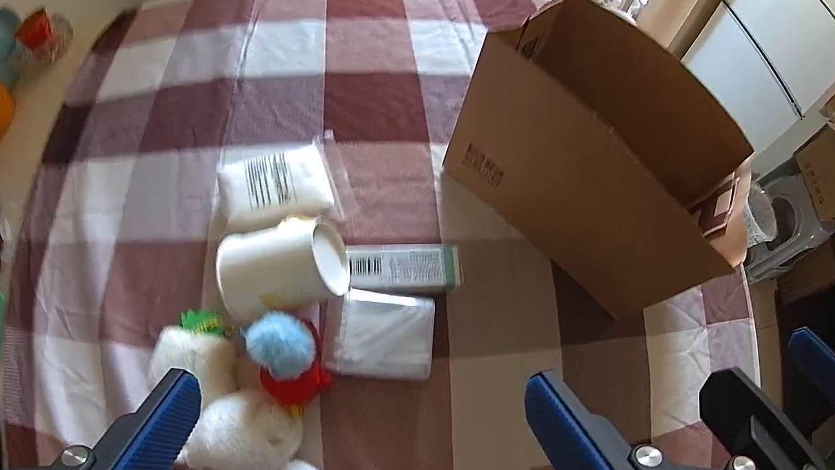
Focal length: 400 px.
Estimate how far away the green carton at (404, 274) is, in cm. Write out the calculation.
Actual span ≈ 3.7 cm
Opposite edges: (404, 245), (405, 293)
Span in pixels = sqrt((405 - 404)^2 + (293 - 245)^2) = 48 px
Distance from the camera = focal length * actual span / span in pixels = 400 * 3.7 / 48 = 30.8 cm
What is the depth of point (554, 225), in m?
0.299
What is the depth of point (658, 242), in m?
0.200
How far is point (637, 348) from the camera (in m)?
0.304
